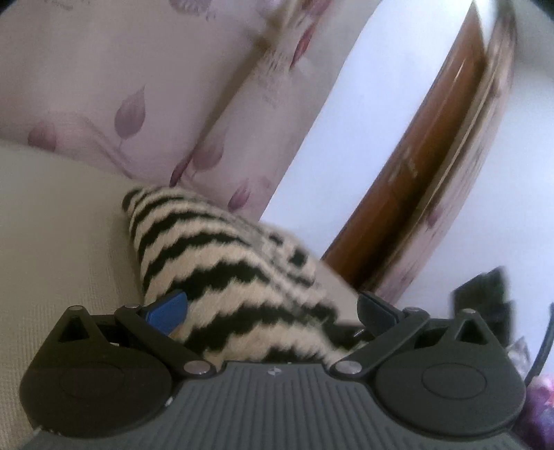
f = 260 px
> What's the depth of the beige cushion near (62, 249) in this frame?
17.2 cm
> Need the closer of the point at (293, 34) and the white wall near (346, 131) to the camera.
the point at (293, 34)
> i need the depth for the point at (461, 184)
108.9 cm
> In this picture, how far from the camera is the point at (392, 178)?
94.8 cm
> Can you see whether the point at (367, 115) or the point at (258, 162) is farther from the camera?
the point at (367, 115)
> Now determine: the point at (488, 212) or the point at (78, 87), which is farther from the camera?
the point at (488, 212)
